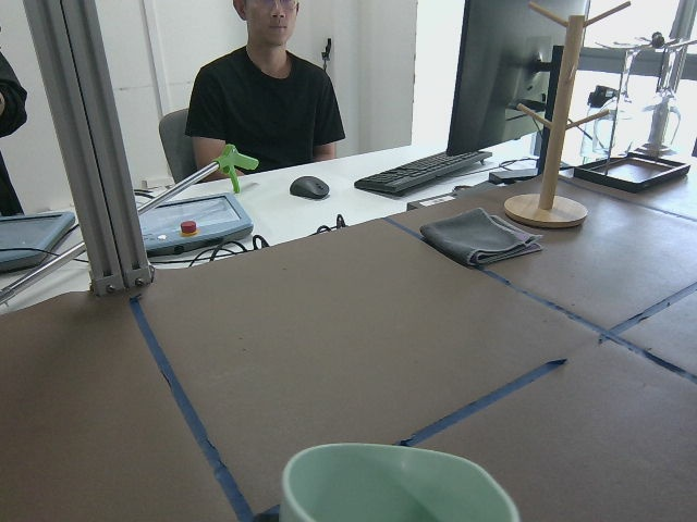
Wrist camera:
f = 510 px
Input: Which is farther away in this picture, point 227,437 or point 365,482?
Output: The more distant is point 227,437.
Input: quick check: point 653,500 or point 459,123 closer to cam?
Output: Point 653,500 is the nearer one.
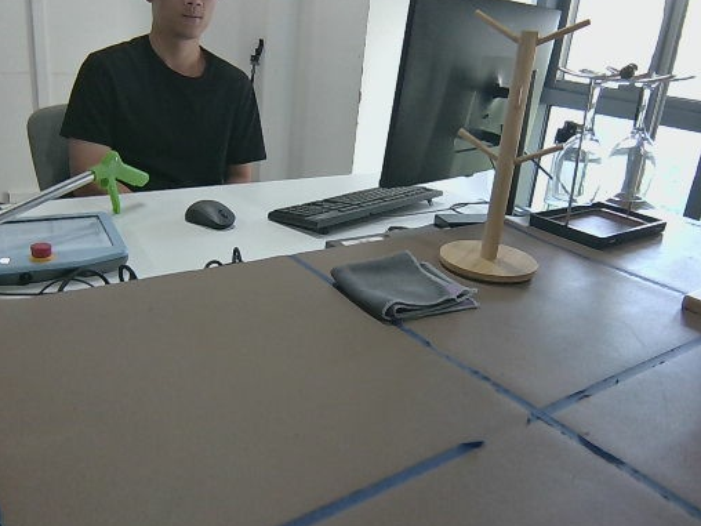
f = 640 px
Input: Which is farther away in this picture, point 207,134 or point 80,453?
Output: The more distant is point 207,134.
Input: quick check: point 48,43 or point 72,283 closer to cam?
Output: Point 72,283 is the nearer one.
